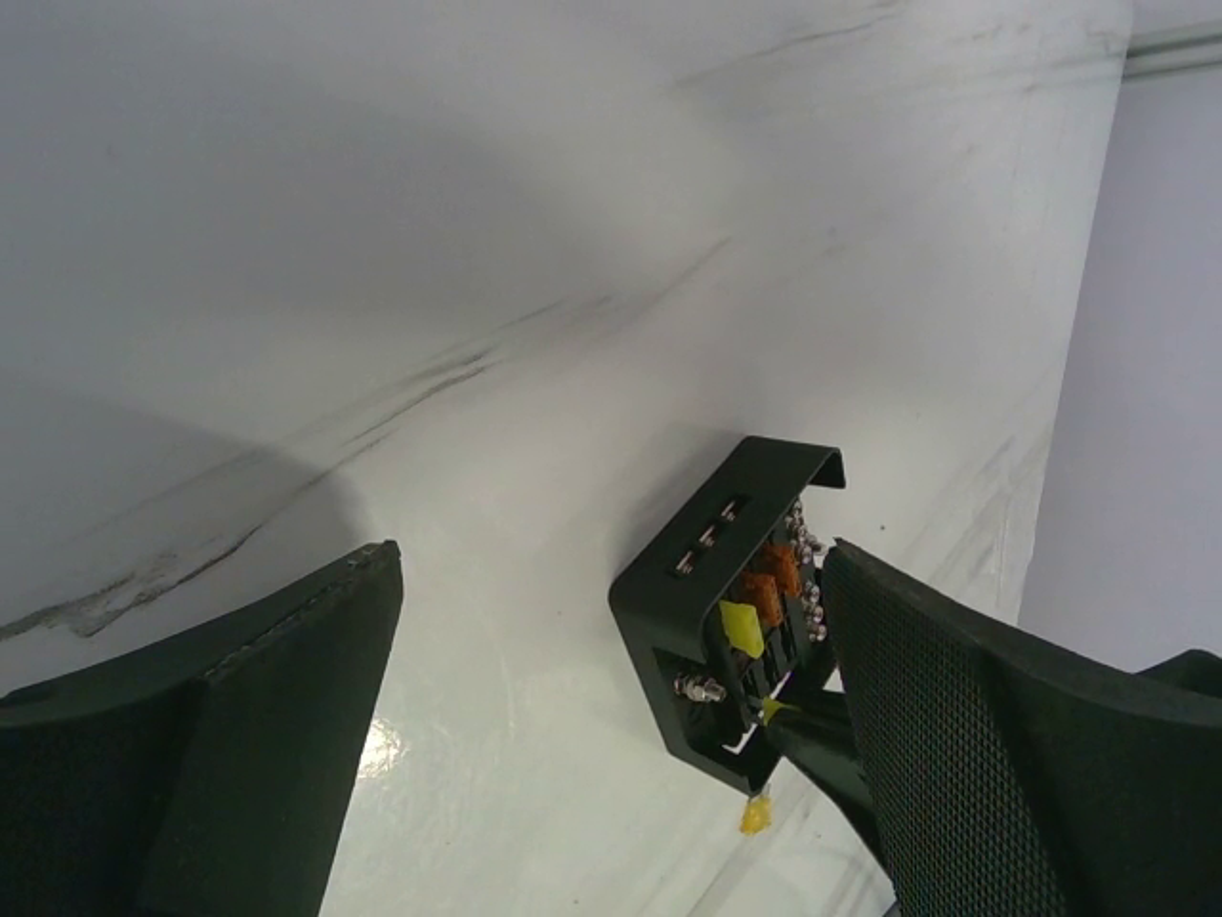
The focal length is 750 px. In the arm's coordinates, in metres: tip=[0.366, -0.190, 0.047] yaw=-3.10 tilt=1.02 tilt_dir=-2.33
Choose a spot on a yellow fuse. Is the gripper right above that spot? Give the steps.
Yellow fuse: at (739, 619)
Where the gripper would land: (458, 513)
Offset right in the picture ~ 0.075 m
Offset up in the picture ~ -0.044 m
Picture right, in the arm's axes = (cos(yaw), sin(yaw)) = (cos(-3.10), sin(-3.10)) = (-0.999, -0.042)
Picture up, in the arm's axes = (-sin(yaw), cos(yaw)) = (0.042, -0.999)
Move = offset right * picture right + offset up * picture up = 0.075 * (-0.999, -0.042) + (-0.044) * (0.042, -0.999) = (-0.077, 0.041) m
Target = tip + move = (0.366, -0.190) + (-0.077, 0.041) = (0.289, -0.149) m
Distance to move = sqrt((-0.077)**2 + 0.041**2) = 0.087 m
Lined up (within 0.02 m)? 0.087 >= 0.02, so no
